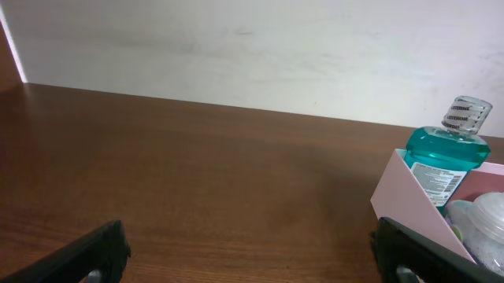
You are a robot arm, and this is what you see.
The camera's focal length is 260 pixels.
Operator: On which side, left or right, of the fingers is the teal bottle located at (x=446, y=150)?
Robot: Right, no doubt.
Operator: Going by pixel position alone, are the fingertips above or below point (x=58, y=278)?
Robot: In the frame, the fingertips are above point (x=58, y=278).
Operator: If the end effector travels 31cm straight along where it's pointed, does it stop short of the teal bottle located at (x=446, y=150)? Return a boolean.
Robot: False
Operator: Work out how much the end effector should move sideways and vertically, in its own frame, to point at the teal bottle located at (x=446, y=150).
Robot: Shift 21.1cm to the right and 5.8cm down.
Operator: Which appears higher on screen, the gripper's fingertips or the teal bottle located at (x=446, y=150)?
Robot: The teal bottle located at (x=446, y=150) is higher in the 2D image.
